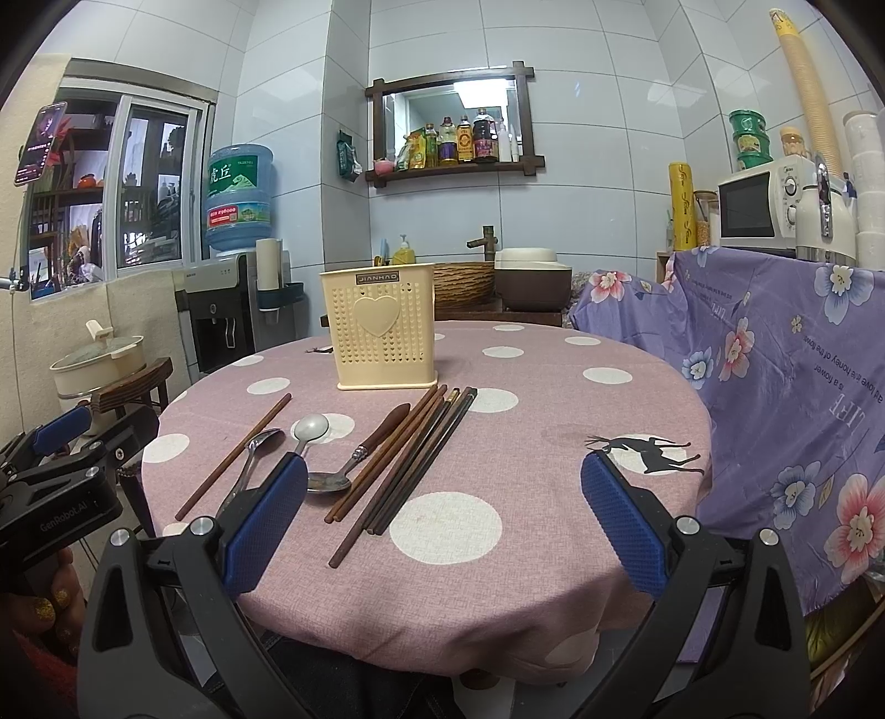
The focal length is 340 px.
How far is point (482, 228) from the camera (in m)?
1.361
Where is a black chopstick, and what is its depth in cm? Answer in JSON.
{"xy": [459, 410], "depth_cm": 35.3}
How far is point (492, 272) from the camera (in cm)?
109.8
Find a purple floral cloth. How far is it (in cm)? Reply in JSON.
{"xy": [720, 333], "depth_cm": 70.8}
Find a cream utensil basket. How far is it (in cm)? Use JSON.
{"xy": [379, 310], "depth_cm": 40.3}
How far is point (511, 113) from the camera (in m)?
1.186
